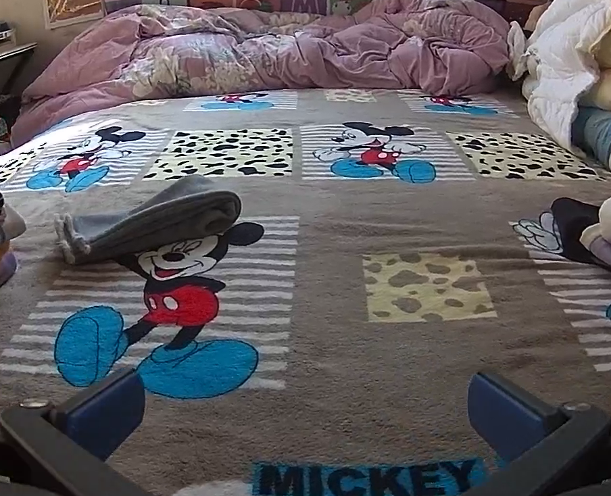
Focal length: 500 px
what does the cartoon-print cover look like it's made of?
Soft, plush fleece
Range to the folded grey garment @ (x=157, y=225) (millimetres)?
Maybe 617 millimetres.
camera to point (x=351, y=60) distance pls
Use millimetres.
It's roughly 1470 millimetres from the lens.
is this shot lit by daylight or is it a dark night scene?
Daylight
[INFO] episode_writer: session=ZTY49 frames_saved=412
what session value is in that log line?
The session value is ZTY49.
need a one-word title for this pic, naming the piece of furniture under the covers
Bed
